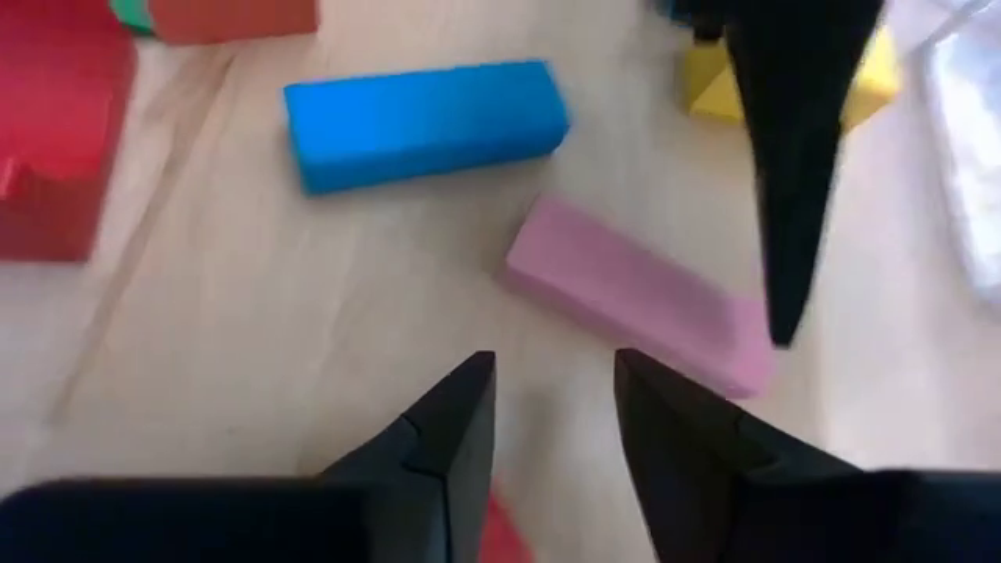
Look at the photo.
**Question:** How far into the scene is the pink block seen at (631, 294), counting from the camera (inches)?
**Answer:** 5.3 in.

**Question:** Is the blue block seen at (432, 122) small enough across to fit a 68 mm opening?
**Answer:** Yes.

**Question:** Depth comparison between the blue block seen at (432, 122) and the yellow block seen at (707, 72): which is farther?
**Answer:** The yellow block.

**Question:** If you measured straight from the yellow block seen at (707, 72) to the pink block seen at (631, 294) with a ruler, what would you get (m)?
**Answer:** 0.087 m.

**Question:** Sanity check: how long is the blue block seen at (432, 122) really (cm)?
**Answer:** 7.4 cm.

